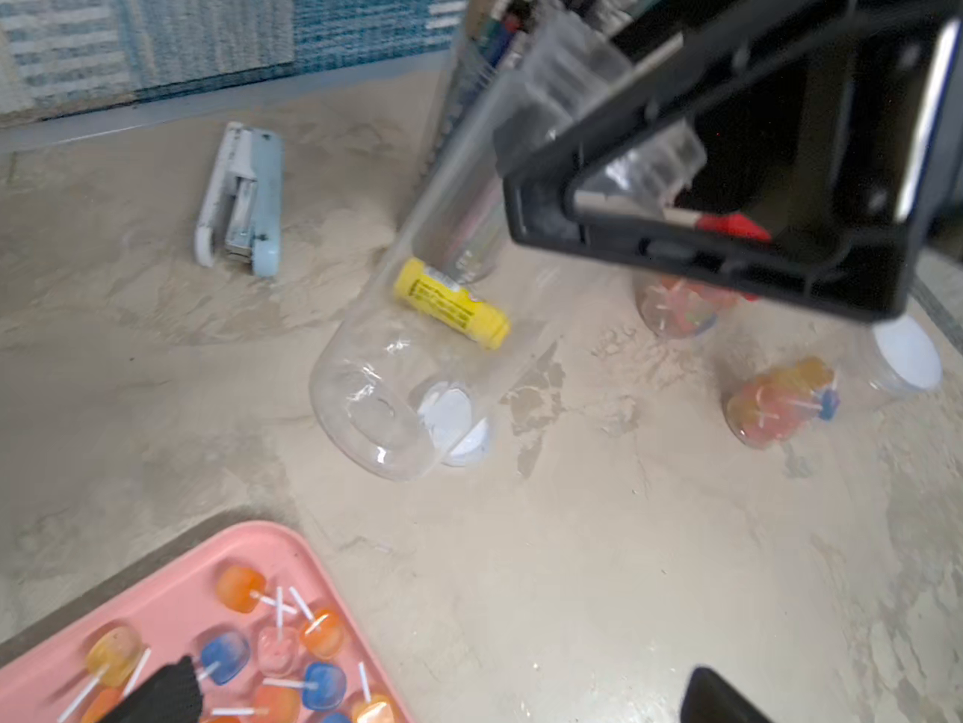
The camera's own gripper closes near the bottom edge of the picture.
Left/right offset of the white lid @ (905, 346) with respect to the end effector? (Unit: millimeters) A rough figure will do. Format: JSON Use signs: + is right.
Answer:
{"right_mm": 291}
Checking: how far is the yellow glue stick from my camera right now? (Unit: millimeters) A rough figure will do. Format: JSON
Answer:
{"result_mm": 351}
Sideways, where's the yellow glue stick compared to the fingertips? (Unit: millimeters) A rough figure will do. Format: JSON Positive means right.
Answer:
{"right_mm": -17}
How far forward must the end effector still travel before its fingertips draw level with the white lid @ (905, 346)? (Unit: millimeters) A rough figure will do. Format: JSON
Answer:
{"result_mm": 234}
